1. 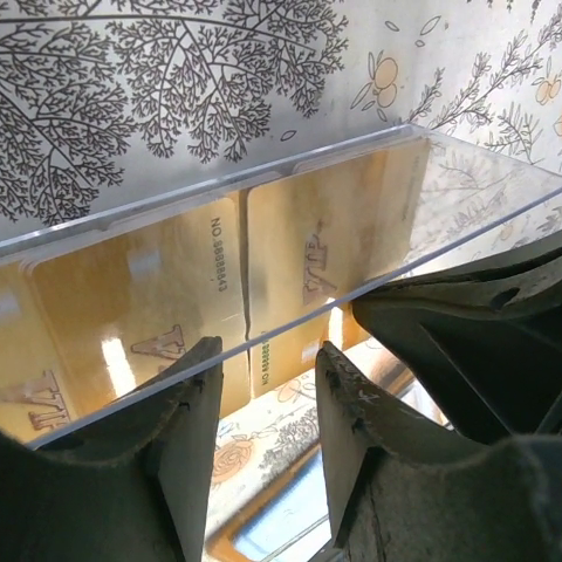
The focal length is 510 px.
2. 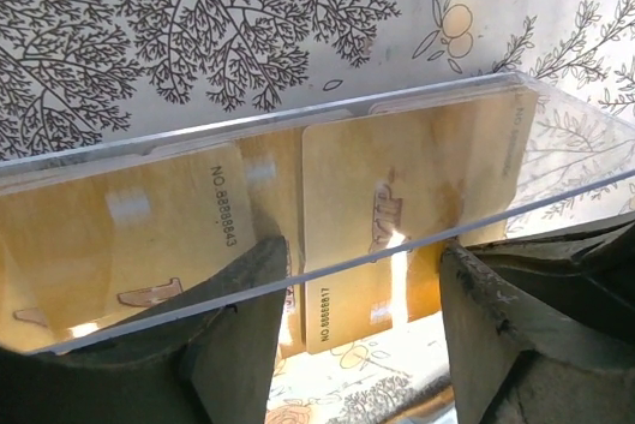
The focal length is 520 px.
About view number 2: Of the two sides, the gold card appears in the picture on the left.
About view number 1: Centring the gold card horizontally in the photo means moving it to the right.
